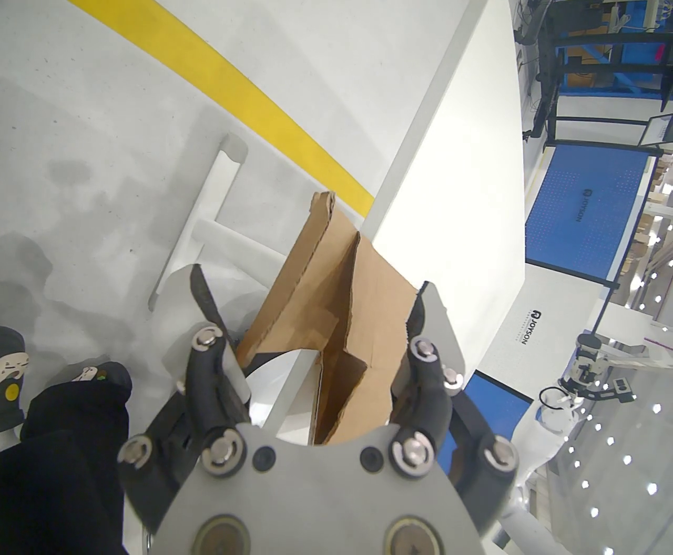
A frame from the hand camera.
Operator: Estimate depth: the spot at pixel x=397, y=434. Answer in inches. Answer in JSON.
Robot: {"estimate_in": 2.4}
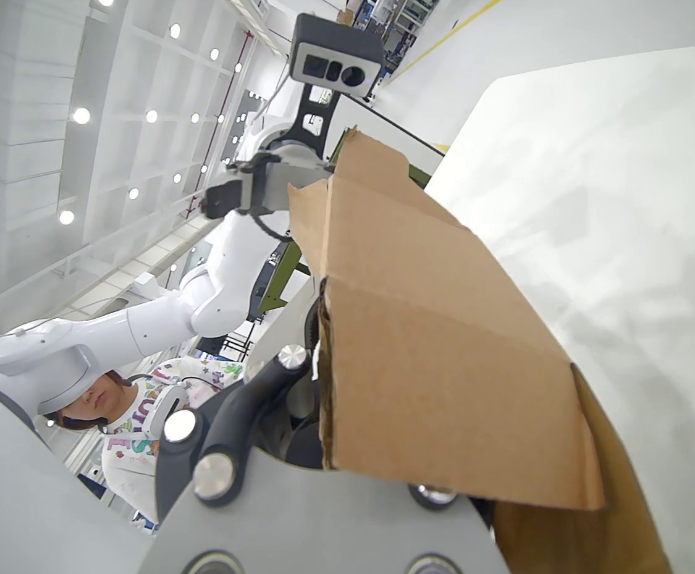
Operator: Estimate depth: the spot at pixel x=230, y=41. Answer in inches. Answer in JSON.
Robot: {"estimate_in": 181.2}
